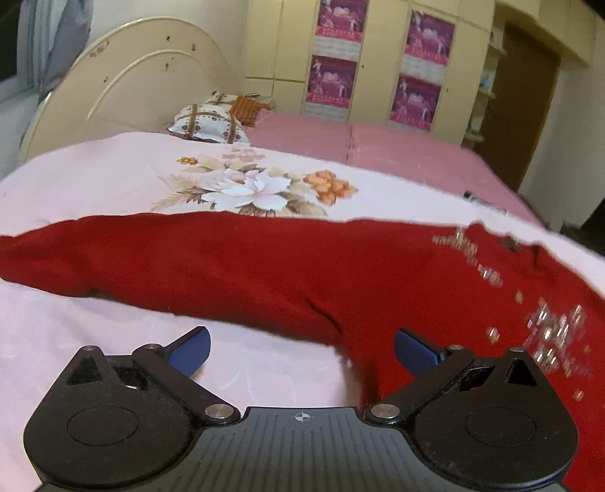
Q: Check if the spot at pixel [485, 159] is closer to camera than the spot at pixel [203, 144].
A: Nope
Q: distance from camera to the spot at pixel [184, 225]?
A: 0.251 m
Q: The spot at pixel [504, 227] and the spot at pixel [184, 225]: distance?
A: 0.461 m
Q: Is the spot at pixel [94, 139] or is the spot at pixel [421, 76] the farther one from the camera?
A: The spot at pixel [421, 76]
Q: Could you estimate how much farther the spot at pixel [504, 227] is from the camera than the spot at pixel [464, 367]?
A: 0.296 m
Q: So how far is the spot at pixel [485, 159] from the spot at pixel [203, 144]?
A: 3.296 m
